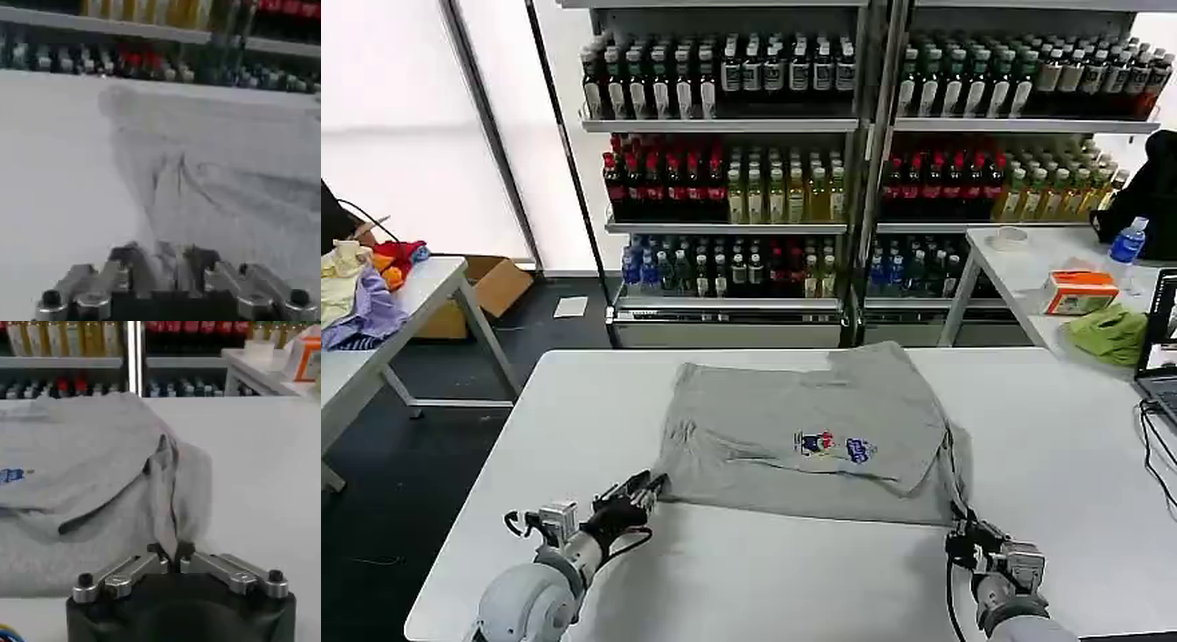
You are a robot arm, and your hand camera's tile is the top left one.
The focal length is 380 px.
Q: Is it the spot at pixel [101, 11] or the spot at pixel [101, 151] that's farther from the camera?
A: spot at pixel [101, 11]
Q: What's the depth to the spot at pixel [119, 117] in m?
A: 0.398
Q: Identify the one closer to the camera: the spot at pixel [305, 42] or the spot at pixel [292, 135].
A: spot at pixel [292, 135]
